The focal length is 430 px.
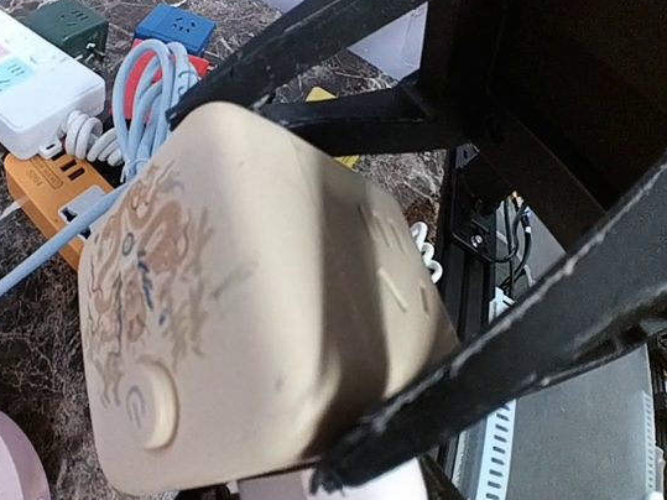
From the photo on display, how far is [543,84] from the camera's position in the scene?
0.277ft

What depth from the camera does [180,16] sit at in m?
0.322

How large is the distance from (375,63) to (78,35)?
1.494 feet

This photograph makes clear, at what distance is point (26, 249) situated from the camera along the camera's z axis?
228mm

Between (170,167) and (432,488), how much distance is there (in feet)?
0.256

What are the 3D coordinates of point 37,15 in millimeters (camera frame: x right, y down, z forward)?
(-241, -196, 253)

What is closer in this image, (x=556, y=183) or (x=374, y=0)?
(x=374, y=0)

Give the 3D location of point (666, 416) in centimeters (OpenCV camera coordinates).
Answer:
(56.0, 27.2, 52.0)

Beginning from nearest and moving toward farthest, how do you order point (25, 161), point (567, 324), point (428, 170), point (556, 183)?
point (567, 324)
point (556, 183)
point (25, 161)
point (428, 170)

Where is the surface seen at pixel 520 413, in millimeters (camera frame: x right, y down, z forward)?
(184, 158, 367)

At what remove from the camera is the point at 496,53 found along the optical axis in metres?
0.090

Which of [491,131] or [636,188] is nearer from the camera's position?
[636,188]

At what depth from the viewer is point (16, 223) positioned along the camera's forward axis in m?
0.231

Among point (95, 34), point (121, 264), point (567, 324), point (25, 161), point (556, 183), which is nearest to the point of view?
point (567, 324)

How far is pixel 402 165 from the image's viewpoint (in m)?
0.465

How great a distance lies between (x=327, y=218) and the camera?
0.058 metres

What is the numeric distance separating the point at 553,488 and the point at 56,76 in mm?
560

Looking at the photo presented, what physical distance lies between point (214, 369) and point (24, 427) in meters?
0.225

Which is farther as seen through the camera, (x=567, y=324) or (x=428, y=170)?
(x=428, y=170)

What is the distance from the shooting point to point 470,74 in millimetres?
93

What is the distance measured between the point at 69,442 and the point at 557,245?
615 mm

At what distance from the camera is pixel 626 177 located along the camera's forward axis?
0.076 meters

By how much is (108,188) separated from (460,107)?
23.2 cm
